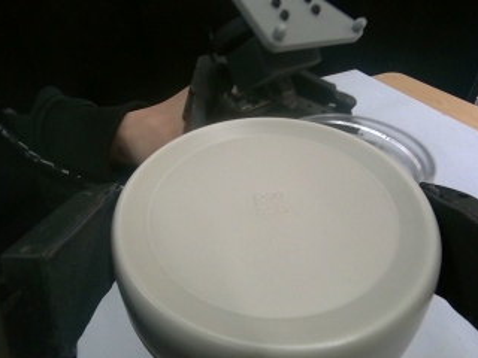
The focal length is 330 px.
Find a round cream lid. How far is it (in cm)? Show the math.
Pixel: (272, 230)
Edge pixels: (112, 237), (439, 237)
Span in pixels = 439 − 112 = 327 px
Real span ≈ 7.4 cm
Distance from the camera = focal length × real span / span in pixels = 330 × 7.4 / 327 = 7.5 cm
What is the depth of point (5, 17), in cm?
58.7
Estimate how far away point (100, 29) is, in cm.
66.2
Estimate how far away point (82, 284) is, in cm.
7.0
